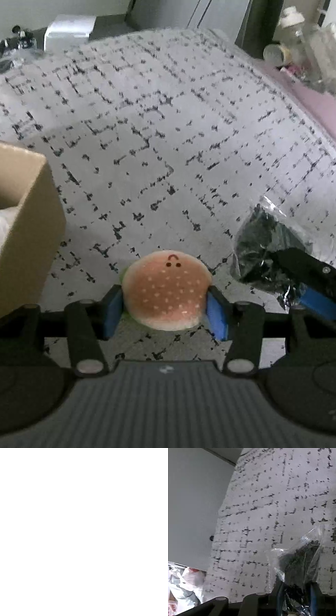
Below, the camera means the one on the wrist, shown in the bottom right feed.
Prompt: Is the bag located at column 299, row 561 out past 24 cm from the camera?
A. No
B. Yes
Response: A

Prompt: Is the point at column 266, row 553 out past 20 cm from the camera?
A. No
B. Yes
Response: B

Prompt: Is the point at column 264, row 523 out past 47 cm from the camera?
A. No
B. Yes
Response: A

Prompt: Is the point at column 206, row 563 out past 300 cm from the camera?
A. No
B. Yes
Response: A

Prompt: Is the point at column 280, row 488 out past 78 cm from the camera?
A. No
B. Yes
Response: A

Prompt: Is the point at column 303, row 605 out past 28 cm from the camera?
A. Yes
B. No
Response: B

